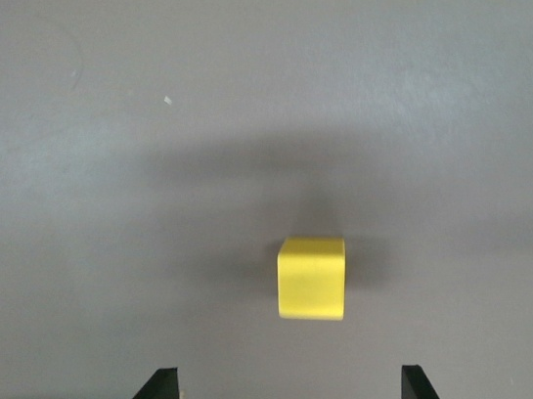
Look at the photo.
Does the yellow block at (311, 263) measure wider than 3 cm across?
Yes

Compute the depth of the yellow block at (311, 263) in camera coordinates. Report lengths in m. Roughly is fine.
Depth: 0.28 m.

